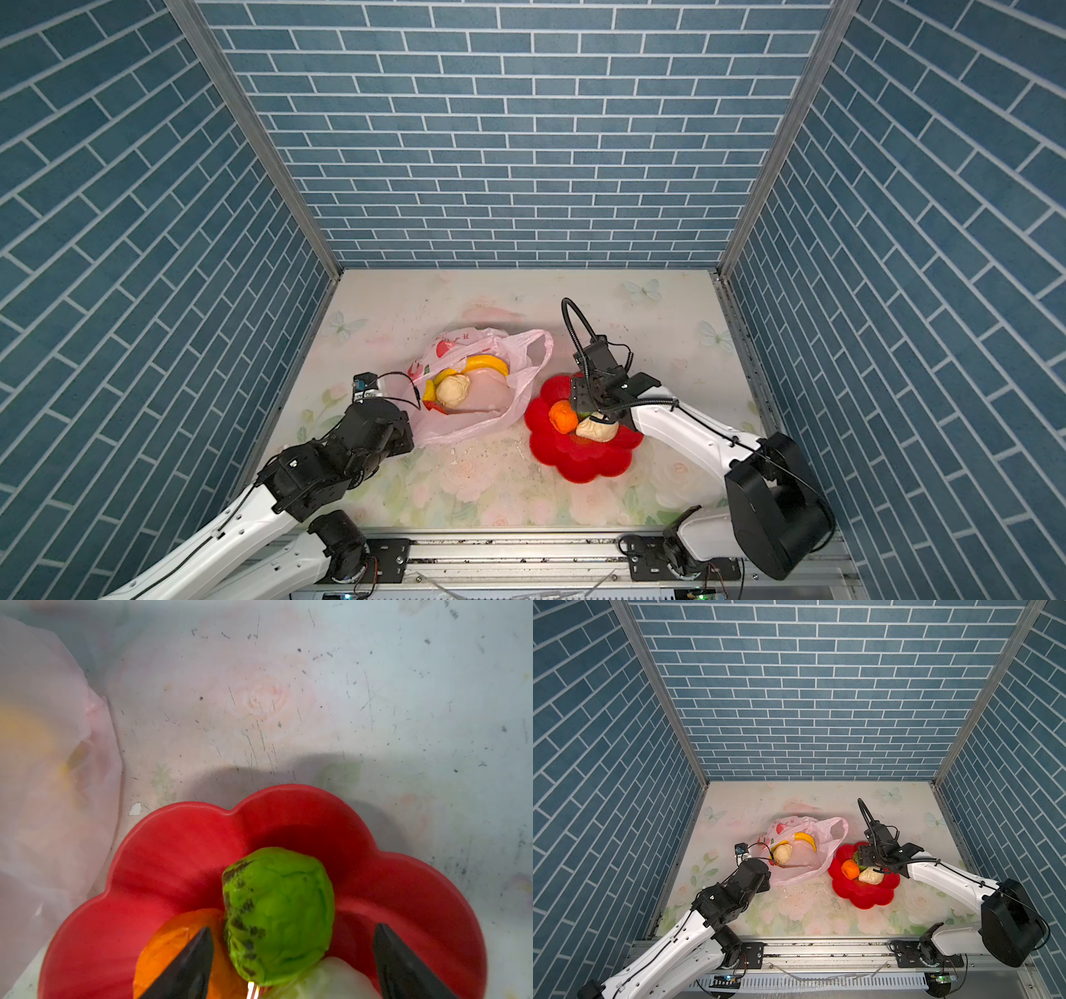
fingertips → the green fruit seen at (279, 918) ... 1.2 cm
